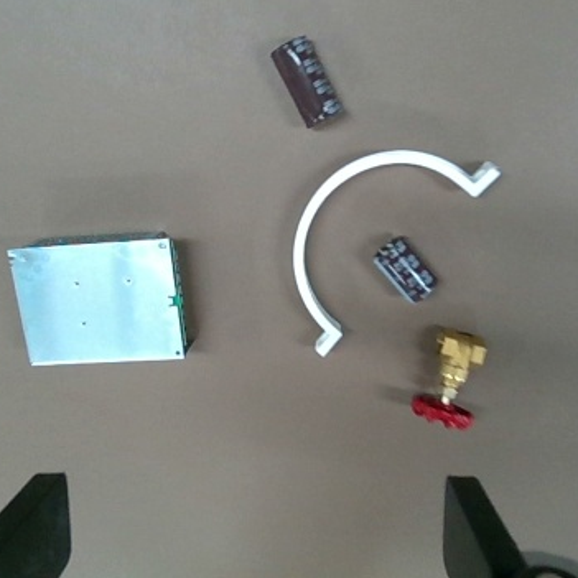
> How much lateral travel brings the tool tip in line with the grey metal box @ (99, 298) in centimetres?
left 14.5 cm
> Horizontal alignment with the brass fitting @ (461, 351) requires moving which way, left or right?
right
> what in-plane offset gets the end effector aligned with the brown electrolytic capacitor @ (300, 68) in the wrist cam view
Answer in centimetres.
right 1.2 cm and up 17.9 cm
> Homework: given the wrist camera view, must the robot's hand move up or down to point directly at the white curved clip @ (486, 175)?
up
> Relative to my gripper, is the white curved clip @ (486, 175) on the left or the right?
right
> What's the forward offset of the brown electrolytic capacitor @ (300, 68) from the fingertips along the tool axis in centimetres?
30.9 cm
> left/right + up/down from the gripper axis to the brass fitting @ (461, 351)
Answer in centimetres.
right 14.1 cm and down 3.3 cm
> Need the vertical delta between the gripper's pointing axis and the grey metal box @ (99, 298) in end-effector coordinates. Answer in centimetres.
up 0.9 cm
